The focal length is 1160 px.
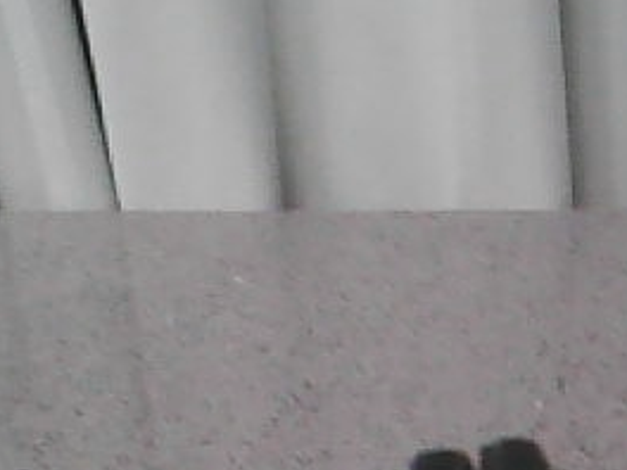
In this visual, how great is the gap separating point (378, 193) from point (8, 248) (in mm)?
204

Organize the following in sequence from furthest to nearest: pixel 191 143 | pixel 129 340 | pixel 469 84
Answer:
pixel 191 143, pixel 469 84, pixel 129 340

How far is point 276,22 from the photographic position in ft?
2.15

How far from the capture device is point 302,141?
676 mm

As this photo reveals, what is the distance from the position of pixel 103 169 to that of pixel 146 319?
0.529 ft

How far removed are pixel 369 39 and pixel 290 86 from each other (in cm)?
5.6

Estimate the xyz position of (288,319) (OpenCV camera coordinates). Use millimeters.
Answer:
(-11, 39, 551)

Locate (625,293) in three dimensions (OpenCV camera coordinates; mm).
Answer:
(147, 28, 536)

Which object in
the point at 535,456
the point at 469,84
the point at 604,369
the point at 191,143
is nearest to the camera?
the point at 535,456

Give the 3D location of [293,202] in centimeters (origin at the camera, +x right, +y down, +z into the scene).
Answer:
(-1.2, -1.9, 68.8)

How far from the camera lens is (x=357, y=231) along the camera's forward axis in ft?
2.09

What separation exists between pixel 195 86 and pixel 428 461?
1.845 ft

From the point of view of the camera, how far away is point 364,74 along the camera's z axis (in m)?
0.65

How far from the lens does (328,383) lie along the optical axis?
1.615 feet

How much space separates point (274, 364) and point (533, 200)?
200 mm

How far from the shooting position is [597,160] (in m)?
0.64

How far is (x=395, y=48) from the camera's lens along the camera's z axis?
0.64 metres

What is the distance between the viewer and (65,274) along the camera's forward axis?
24.69 inches

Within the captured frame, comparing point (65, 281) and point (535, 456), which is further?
point (65, 281)

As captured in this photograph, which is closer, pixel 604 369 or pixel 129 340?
pixel 604 369

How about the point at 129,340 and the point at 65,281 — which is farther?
the point at 65,281

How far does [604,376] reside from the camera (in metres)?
0.47

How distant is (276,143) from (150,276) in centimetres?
11.4
